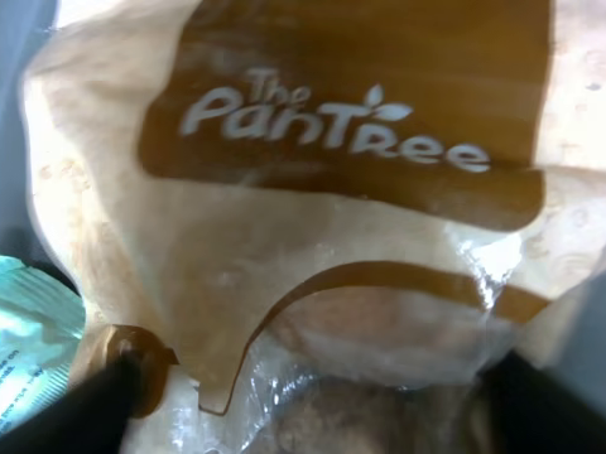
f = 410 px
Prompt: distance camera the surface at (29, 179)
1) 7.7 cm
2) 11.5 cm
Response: 2

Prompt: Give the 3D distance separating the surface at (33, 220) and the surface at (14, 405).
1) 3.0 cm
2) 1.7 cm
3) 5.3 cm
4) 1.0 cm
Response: 3

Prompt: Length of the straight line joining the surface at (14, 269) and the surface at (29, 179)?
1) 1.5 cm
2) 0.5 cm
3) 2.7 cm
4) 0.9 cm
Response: 3

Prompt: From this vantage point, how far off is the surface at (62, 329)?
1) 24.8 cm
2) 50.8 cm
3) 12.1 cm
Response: 3

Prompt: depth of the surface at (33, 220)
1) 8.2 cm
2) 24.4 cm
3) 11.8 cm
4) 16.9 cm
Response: 3

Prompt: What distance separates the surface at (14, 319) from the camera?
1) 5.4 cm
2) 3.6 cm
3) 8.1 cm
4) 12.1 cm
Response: 4

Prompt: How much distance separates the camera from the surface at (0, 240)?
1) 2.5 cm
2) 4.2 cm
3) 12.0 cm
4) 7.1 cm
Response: 3

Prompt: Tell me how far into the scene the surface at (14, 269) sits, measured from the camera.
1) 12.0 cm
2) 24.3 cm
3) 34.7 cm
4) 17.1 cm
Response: 1

